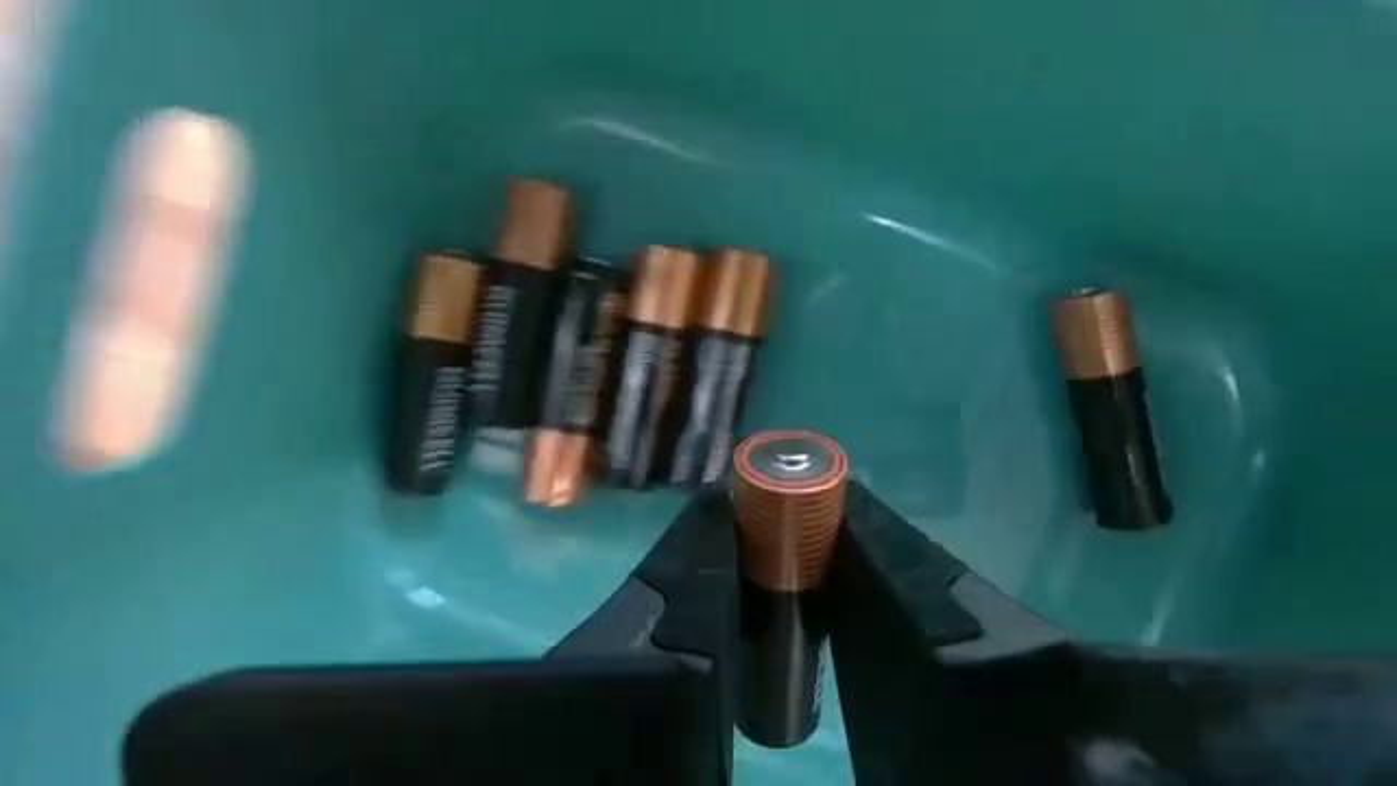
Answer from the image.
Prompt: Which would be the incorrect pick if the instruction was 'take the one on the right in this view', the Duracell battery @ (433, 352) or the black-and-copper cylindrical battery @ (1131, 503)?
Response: The Duracell battery

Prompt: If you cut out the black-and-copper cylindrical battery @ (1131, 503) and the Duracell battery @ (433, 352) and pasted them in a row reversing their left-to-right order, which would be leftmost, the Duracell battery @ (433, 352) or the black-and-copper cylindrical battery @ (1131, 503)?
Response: The black-and-copper cylindrical battery

